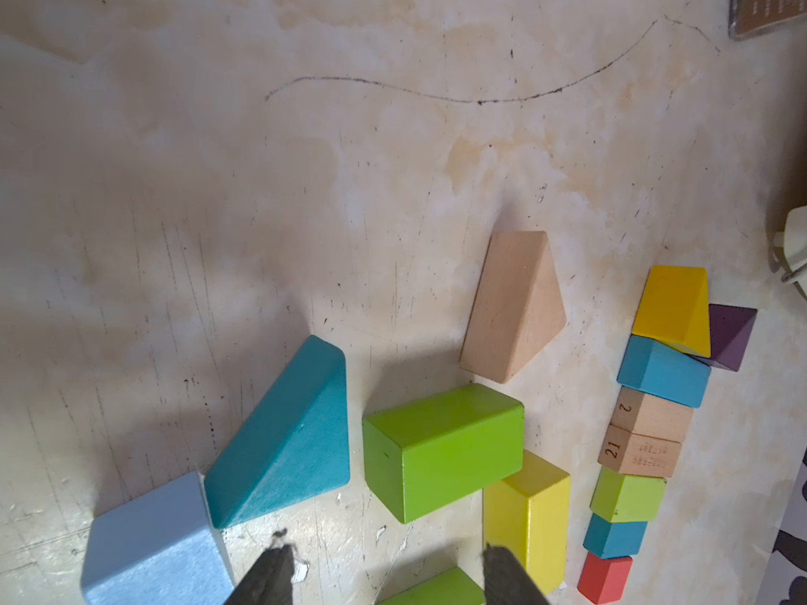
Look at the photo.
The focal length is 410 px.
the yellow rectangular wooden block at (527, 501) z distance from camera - 18.3 cm
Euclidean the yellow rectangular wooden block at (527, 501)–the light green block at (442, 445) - 6.5 cm
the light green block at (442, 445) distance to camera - 14.7 cm
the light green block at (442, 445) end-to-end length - 6.7 cm
